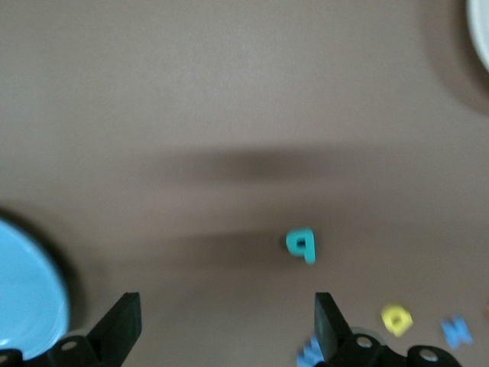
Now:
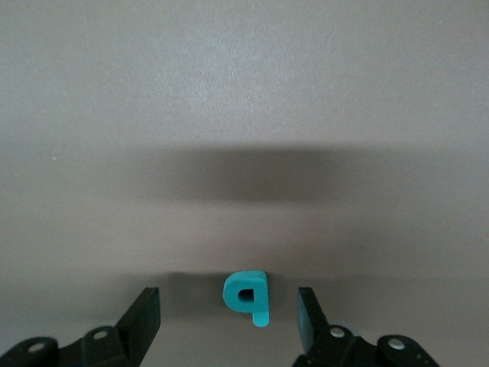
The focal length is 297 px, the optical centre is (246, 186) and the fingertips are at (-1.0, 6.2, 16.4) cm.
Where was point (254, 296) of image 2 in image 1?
[306, 245]
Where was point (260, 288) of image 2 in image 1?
[309, 240]
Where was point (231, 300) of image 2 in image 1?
[292, 249]
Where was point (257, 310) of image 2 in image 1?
[307, 254]
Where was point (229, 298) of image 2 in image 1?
[291, 247]
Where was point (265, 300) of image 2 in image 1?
[312, 247]
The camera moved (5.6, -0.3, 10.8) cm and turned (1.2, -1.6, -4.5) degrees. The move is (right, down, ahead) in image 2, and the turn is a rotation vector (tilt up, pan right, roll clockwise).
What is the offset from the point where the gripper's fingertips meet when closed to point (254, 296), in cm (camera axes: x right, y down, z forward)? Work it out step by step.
Same point in image 1: (306, 245)
Lens distortion: small
Without the rotation = (306, 245) rotated by (-1.2, 1.6, 4.5) degrees = (310, 257)
Parallax in x = 310 - 254 = 56 px
Pixels from centre = 310 - 246 = 64 px
Depth = (focal length * move right - pixels from centre * move ahead) / parallax = (297 * 5.6 - 64 * 10.8) / 56 = (1663.2 - 691.2) / 56 = 972 / 56 = 17.4 cm
Right of the camera = (x - centre x) * depth / focal length = (254 - 246) * 17.4 / 297 = 0.5 cm
Down from the camera = (y - centre y) * depth / focal length = (296 - 186) * 17.4 / 297 = 6.4 cm
Offset = (right, down, depth) - fingertips = (0.5, 6.4, 17.4) - (-1.0, 6.2, 16.4) = (1.5, 0.2, 1.0) cm
Would the fingertips close on that exact spot? maybe
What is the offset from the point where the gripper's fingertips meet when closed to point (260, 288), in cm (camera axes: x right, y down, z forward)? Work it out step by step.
Same point in image 1: (309, 240)
Lens distortion: small
Without the rotation = (309, 240) rotated by (-1.2, 1.6, 4.5) degrees = (313, 252)
Parallax in x = 313 - 260 = 53 px
Pixels from centre = 313 - 246 = 67 px
Depth = (focal length * move right - pixels from centre * move ahead) / parallax = (297 * 5.6 - 67 * 10.8) / 53 = (1663.2 - 723.6) / 53 = 939.6 / 53 = 17.7 cm
Right of the camera = (x - centre x) * depth / focal length = (260 - 246) * 17.7 / 297 = 0.8 cm
Down from the camera = (y - centre y) * depth / focal length = (288 - 186) * 17.7 / 297 = 6.1 cm
Offset = (right, down, depth) - fingertips = (0.8, 6.1, 17.7) - (-1.0, 6.2, 16.4) = (1.8, -0.1, 1.3) cm
Would the fingertips close on that exact spot? maybe
